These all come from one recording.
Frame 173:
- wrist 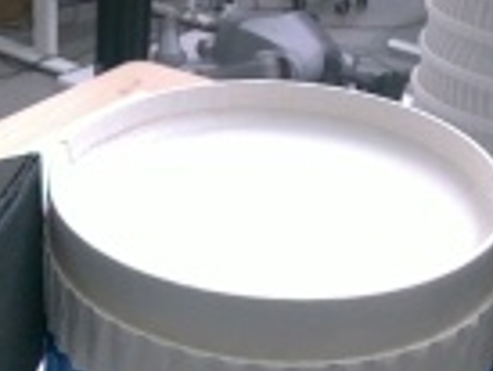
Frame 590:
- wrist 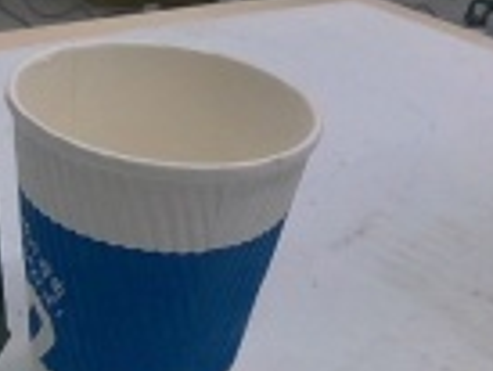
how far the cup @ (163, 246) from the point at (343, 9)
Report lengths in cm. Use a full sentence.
The actual distance between the cup @ (163, 246) and the point at (343, 9) is close to 54.9 cm.
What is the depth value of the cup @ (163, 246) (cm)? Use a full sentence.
Seen from the camera, the cup @ (163, 246) lies at a depth of 17.2 cm.
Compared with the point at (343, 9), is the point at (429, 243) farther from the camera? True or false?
false
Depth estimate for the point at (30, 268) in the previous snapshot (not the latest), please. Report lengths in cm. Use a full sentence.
By my estimate, the point at (30, 268) in the previous snapshot (not the latest) is 9.0 cm from the camera.
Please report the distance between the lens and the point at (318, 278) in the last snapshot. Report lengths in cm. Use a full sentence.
The range from the camera to the point at (318, 278) in the last snapshot is 30.3 cm.
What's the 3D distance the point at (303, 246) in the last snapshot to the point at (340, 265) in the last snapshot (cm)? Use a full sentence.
Between the point at (303, 246) in the last snapshot and the point at (340, 265) in the last snapshot, the distance is 1.7 cm.
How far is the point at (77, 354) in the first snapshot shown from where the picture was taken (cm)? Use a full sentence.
By my estimate, the point at (77, 354) in the first snapshot shown is 8.5 cm from the camera.
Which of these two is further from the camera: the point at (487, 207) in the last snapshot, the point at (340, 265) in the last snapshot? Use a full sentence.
Of the pair the point at (487, 207) in the last snapshot and the point at (340, 265) in the last snapshot, the one farther out is the point at (487, 207) in the last snapshot.
